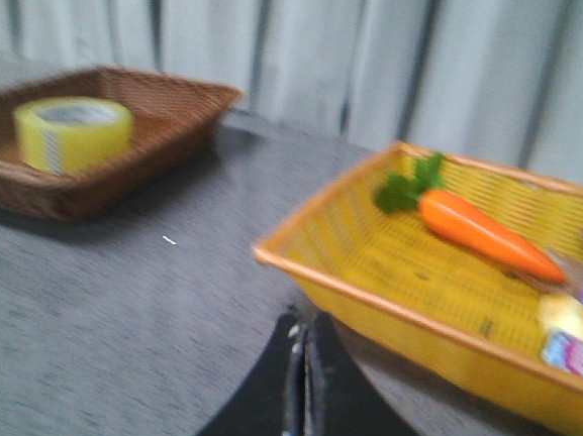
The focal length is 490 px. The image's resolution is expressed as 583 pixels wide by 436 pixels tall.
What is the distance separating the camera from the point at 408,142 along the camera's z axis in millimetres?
710

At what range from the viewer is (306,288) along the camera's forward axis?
13.45 inches

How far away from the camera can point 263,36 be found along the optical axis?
74.3 cm

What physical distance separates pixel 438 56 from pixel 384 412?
0.636 metres

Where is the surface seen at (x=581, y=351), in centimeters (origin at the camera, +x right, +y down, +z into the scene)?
(17.5, 8.1, 29.8)

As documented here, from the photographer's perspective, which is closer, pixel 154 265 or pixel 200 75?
pixel 154 265

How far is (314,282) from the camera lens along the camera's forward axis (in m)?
0.313

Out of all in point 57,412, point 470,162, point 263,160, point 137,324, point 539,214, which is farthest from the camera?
point 263,160

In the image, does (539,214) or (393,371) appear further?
(539,214)

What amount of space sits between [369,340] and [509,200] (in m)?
0.240

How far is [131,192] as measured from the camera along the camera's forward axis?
529mm

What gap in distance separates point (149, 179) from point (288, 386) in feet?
1.651

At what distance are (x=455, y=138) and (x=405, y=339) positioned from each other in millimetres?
424

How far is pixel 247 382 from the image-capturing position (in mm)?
84

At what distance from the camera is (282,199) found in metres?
0.548

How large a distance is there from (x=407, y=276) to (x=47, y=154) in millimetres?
379

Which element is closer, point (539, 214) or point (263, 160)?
point (539, 214)

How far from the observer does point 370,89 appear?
669 mm

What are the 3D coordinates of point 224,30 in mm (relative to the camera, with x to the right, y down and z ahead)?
(-100, -282, 747)

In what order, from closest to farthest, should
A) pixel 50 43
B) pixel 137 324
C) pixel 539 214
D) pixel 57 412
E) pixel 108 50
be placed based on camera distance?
pixel 57 412, pixel 137 324, pixel 539 214, pixel 108 50, pixel 50 43

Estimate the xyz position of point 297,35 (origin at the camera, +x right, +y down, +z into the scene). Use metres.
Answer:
(0.008, -0.248, 0.674)

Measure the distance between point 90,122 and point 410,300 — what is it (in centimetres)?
38.5

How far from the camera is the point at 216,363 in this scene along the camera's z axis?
332 millimetres
